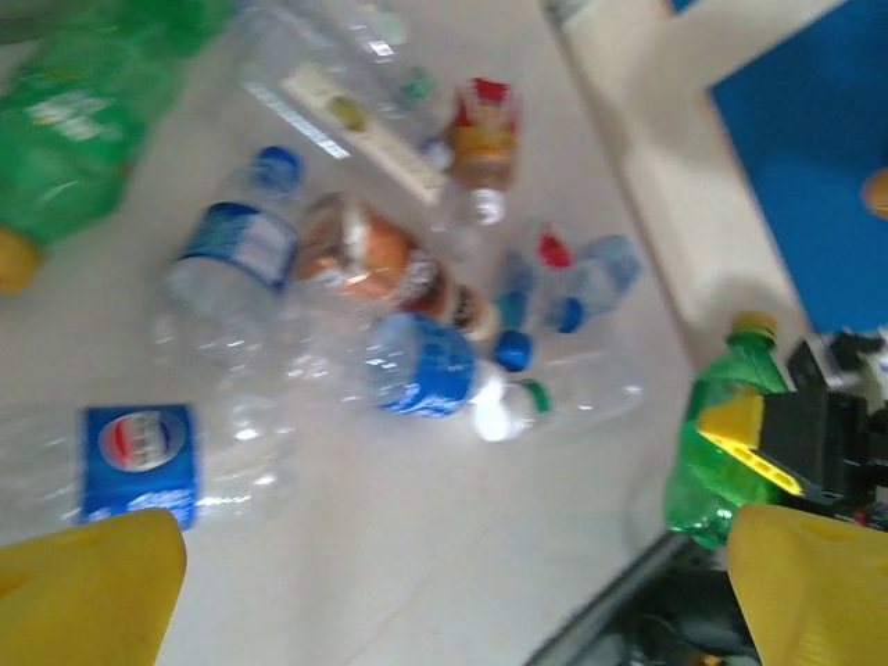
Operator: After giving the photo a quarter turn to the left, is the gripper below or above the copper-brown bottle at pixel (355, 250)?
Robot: Above
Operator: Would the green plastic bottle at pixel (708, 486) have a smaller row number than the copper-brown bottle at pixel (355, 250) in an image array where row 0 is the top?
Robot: No
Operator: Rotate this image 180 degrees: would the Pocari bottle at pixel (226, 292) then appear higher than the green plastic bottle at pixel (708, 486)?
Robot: No
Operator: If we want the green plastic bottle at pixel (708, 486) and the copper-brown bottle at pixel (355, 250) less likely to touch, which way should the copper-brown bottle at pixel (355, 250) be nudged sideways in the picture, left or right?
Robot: Left
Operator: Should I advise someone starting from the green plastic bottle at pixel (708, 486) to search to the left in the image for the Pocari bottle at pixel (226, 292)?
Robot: Yes
